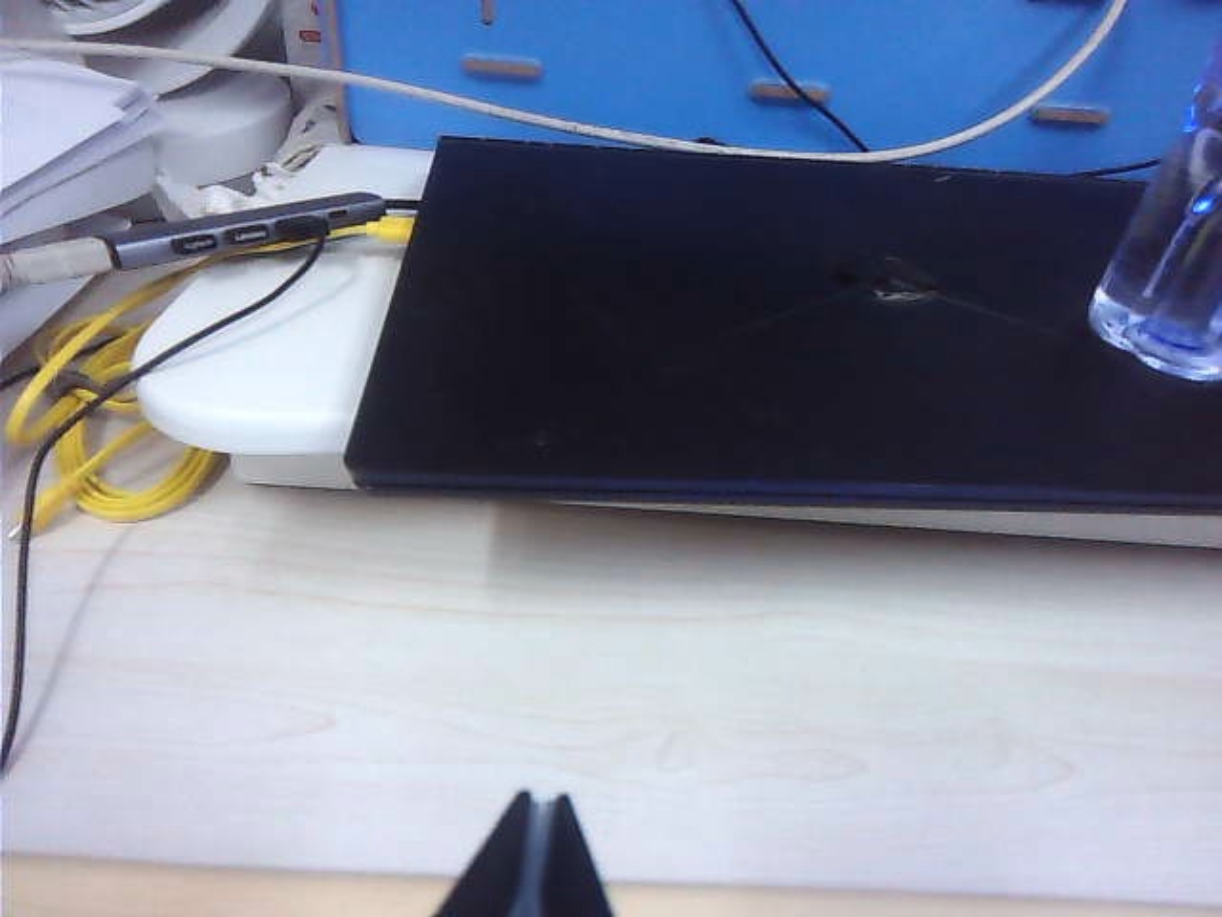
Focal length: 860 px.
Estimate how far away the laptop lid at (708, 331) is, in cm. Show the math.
True size ≈ 25.1 cm
Opposite edges: (390, 310), (1137, 360)
Size in the image = √((1137 - 390)² + (360 - 310)²) = 749 px
Distance from the camera = focal length · true size / size in the image = 860 · 25.1 / 749 = 28.8 cm
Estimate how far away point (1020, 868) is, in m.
0.228
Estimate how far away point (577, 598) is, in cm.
28.9
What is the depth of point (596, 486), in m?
0.230
